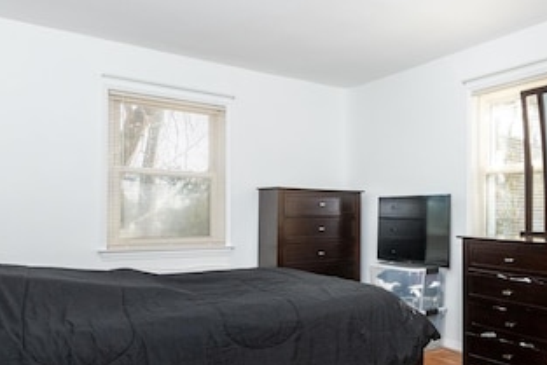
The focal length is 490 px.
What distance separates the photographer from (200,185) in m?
4.67

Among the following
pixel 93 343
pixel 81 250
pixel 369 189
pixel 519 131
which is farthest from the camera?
pixel 369 189

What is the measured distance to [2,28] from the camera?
156 inches

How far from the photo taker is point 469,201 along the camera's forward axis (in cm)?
370

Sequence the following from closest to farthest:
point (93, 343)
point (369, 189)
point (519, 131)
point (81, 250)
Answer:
point (93, 343), point (519, 131), point (81, 250), point (369, 189)

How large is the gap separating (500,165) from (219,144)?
2.50m

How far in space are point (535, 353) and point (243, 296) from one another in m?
1.66

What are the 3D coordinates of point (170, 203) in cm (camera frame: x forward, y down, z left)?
(453, 21, 85)

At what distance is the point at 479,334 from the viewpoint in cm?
285

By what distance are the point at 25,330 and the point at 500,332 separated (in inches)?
94.3

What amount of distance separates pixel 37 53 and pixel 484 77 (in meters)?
3.27

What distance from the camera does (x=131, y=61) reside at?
4.36m

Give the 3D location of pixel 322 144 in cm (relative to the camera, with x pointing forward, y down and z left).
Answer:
(517, -38, -54)

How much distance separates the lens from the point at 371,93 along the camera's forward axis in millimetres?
4952

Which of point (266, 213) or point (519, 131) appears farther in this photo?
point (266, 213)

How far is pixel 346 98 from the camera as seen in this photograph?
5313 mm

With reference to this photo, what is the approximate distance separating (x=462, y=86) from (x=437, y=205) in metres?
0.98

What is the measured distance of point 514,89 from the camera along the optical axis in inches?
139

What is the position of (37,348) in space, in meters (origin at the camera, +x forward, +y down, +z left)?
(1.73, 0.55, 0.75)

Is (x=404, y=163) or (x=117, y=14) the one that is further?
(x=404, y=163)

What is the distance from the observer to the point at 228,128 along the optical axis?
4703 mm

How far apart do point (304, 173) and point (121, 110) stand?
1.72 meters

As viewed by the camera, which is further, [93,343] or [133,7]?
[133,7]
